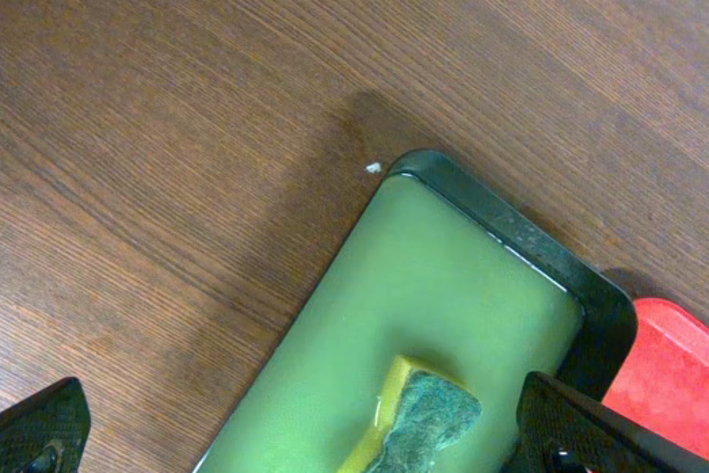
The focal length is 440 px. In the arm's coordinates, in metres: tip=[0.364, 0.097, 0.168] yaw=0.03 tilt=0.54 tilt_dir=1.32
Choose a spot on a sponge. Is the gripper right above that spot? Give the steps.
Sponge: pixel (430, 411)
Where the gripper would land: (258, 316)
Gap right in the picture ≈ 0.099 m
Gap up in the picture ≈ -0.054 m
Picture right, in the arm's axes = (cos(yaw), sin(yaw)) = (cos(0.03), sin(0.03)) = (1.000, 0.030)
Picture up, in the arm's axes = (-sin(yaw), cos(yaw)) = (-0.030, 1.000)
Move = gap right × picture right + gap up × picture up = 0.099 × (1.000, 0.030) + (-0.054) × (-0.030, 1.000) = (0.101, -0.051) m
Target = tip + move = (0.364, 0.097) + (0.101, -0.051) = (0.465, 0.046) m
Distance to move = √(0.101² + (-0.051)²) = 0.113 m
Lined up (within 0.02 m)? 0.113 ≥ 0.02, so no
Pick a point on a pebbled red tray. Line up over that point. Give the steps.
Pebbled red tray: pixel (674, 391)
Where the gripper would land: (258, 316)
Gap right in the picture ≈ 0.300 m
Gap up in the picture ≈ -0.057 m
Picture right, in the arm's axes = (cos(yaw), sin(yaw)) = (cos(0.03), sin(0.03)) = (1.000, 0.030)
Picture up, in the arm's axes = (-sin(yaw), cos(yaw)) = (-0.030, 1.000)
Move = gap right × picture right + gap up × picture up = 0.300 × (1.000, 0.030) + (-0.057) × (-0.030, 1.000) = (0.302, -0.048) m
Target = tip + move = (0.364, 0.097) + (0.302, -0.048) = (0.666, 0.049) m
Distance to move = √(0.302² + (-0.048)²) = 0.306 m
Lined up before moving (within 0.02 m)? 0.306 ≥ 0.02, so no
